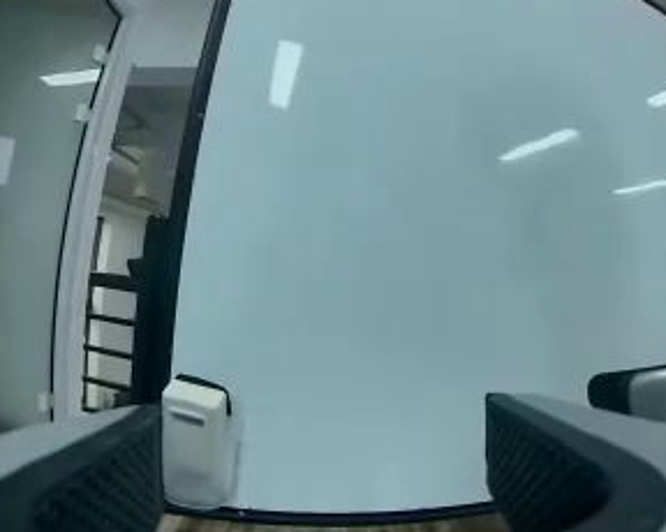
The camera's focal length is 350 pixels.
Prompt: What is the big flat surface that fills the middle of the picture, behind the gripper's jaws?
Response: It is a glossy, pale board or panel that looks like a whiteboard.

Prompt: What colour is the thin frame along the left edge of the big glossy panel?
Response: Black

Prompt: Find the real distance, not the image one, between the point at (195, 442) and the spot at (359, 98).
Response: approximately 38.0 cm

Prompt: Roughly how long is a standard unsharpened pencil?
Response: A standard unsharpened pencil is about 19 centimetres long.

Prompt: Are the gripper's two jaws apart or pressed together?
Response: Apart

